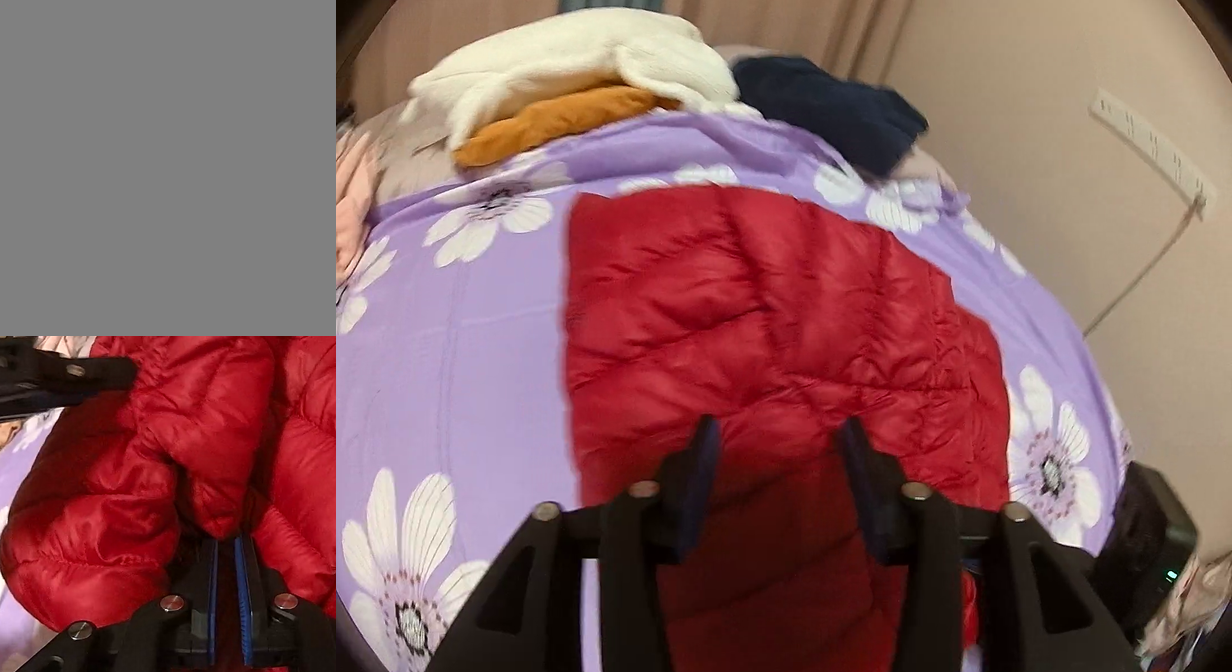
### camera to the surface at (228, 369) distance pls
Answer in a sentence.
The camera sees the surface at (228, 369) at a depth of 10 centimeters.

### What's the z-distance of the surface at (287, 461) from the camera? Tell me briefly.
The camera depth at the surface at (287, 461) is 11 centimeters.

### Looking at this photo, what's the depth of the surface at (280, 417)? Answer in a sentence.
The surface at (280, 417) lies at roughly 12 centimeters from the camera.

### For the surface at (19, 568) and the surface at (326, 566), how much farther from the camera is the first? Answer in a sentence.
With the surface at (326, 566) set to zero depth, the surface at (19, 568) sits at 3 centimeters.

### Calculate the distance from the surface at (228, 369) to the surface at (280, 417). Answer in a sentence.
As the crow flies, the surface at (228, 369) to the surface at (280, 417) is 3 centimeters.

